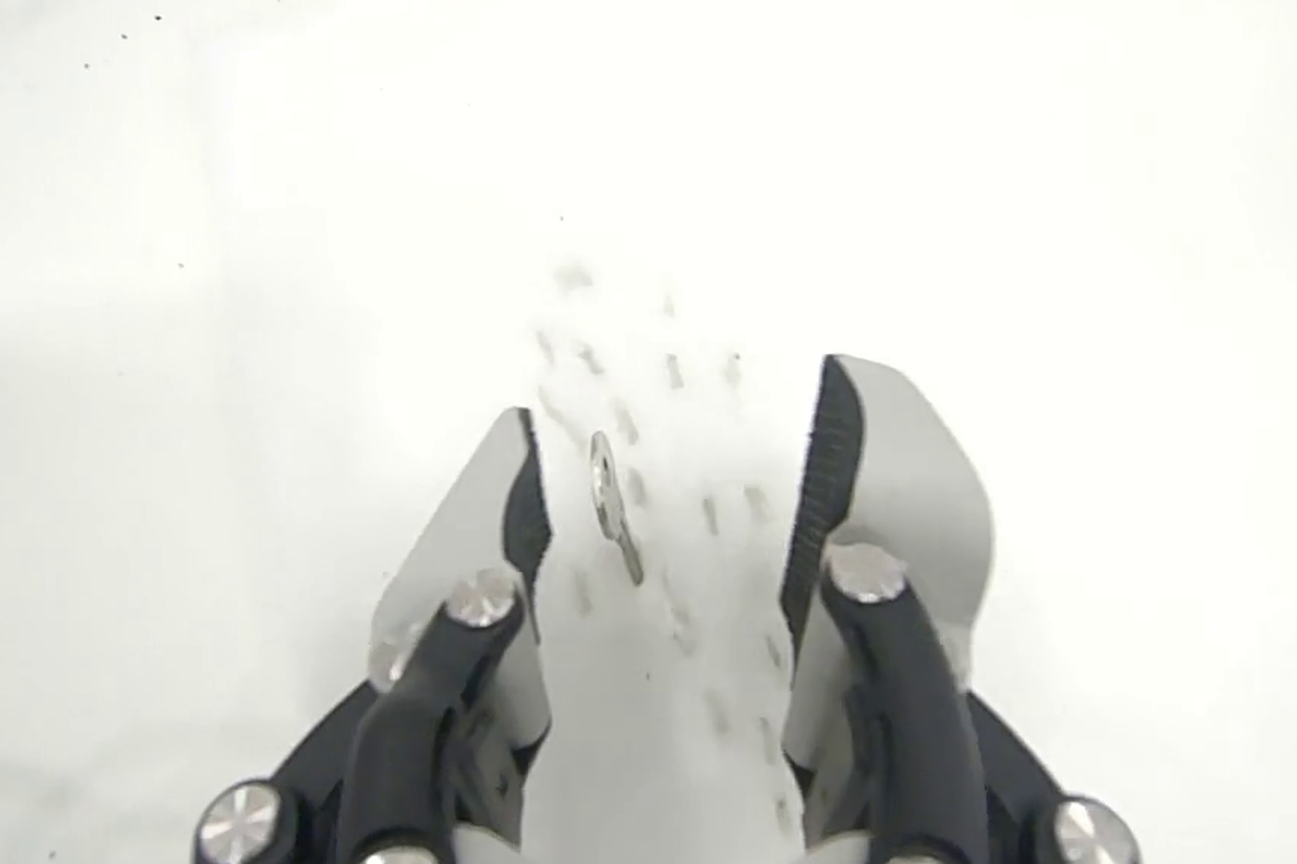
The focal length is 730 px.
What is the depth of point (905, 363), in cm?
15.7
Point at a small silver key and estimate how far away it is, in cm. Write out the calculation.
Pixel: (607, 498)
Edge pixels: (591, 440), (631, 581)
Size in pixels = √((631 - 591)² + (581 - 440)²) = 147 px
Real size ≈ 2.9 cm
Depth = focal length · real size / size in pixels = 730 · 2.9 / 147 = 14.4 cm
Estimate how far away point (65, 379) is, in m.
0.160
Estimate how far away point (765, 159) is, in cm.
17.3
